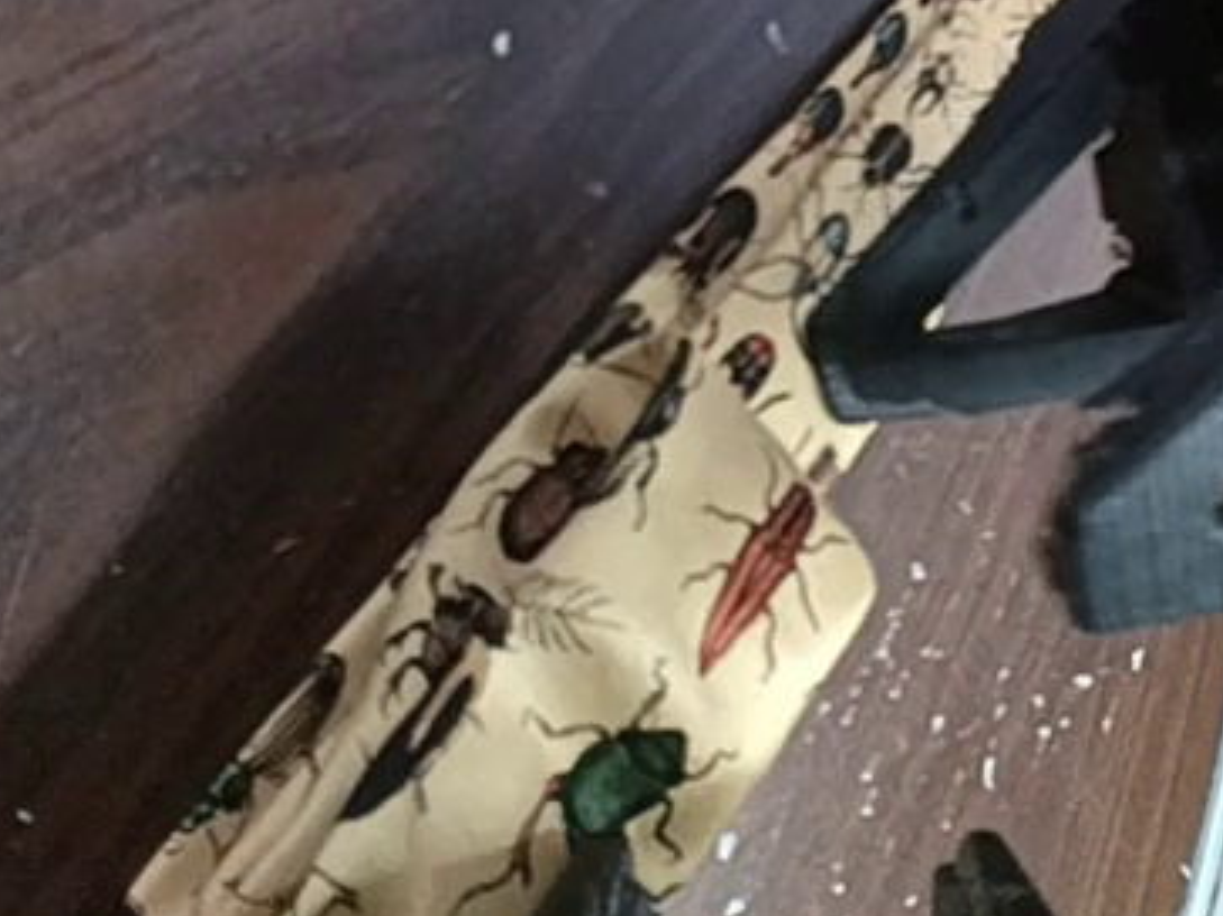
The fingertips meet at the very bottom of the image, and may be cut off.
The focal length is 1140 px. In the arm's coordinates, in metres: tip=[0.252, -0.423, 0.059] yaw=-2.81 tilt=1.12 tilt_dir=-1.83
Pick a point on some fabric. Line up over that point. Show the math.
Fabric: pixel (601, 641)
Going straight down, the gripper lands at: (480, 845)
Error right in the image: about -0.009 m (measured in the arm's xy plane; from this camera angle, the point appears right of the landing spot)
Error up in the image: about 0.023 m
Image right, in the arm's axes = (cos(yaw), sin(yaw)) = (cos(-2.81), sin(-2.81)) = (-0.946, -0.326)
Image up, in the arm's axes = (-sin(yaw), cos(yaw)) = (0.326, -0.946)
Move = error right * image right + error up * image up = -0.009 * (-0.946, -0.326) + 0.023 * (0.326, -0.946) = (0.016, -0.019) m
New position = tip + move = (0.252, -0.423) + (0.016, -0.019) = (0.268, -0.442) m
Distance to move = sqrt(0.016^2 + (-0.019)^2) = 0.025 m
Already lined up (within 0.02 m)? 0.025 >= 0.02, so no
